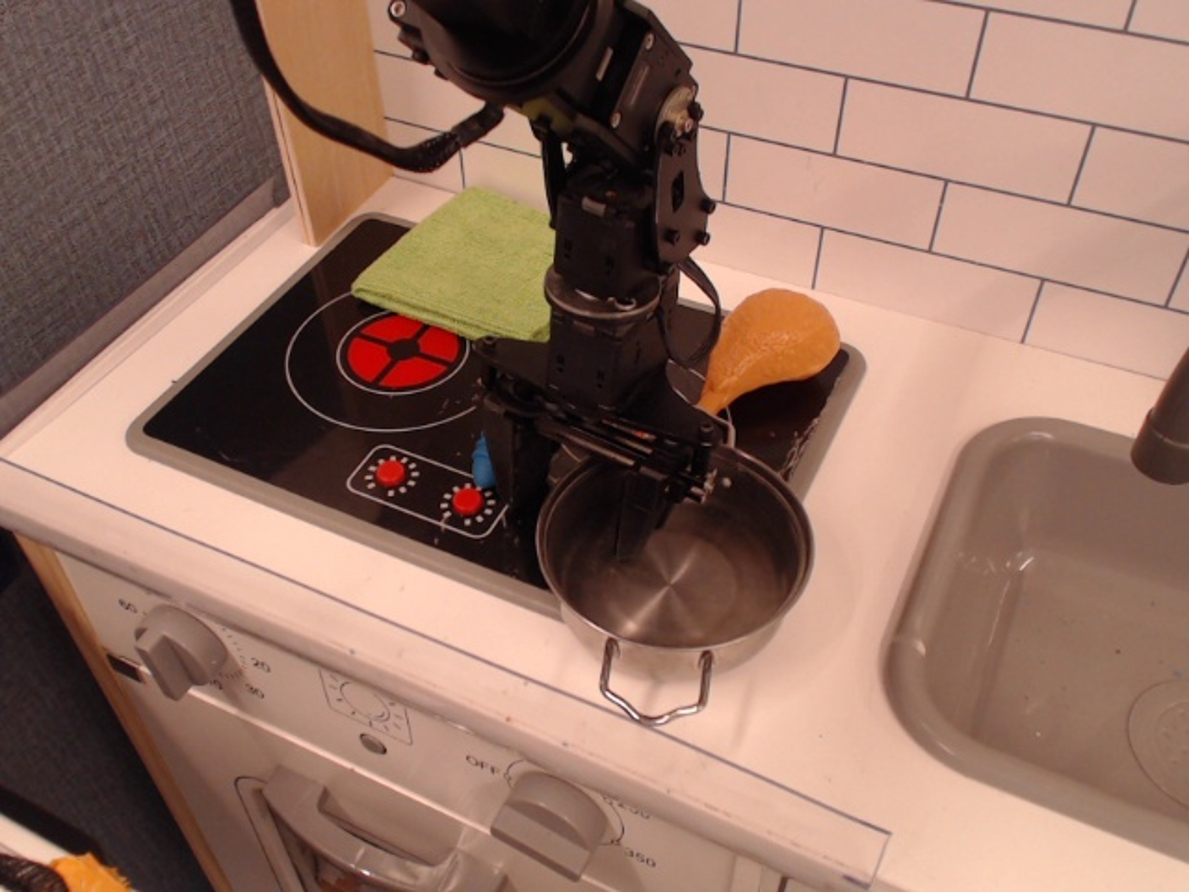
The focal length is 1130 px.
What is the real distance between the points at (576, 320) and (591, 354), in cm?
1.3
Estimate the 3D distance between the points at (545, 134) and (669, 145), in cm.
4.4
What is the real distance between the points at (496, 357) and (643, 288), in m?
0.07
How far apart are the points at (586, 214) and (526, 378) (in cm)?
7.7
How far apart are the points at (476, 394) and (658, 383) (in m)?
0.07
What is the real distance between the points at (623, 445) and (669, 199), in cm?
10.3
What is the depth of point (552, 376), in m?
0.41
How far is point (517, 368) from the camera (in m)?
0.42
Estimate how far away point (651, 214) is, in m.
0.37
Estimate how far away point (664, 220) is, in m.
0.36
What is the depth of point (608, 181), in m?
0.38
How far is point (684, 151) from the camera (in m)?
0.35
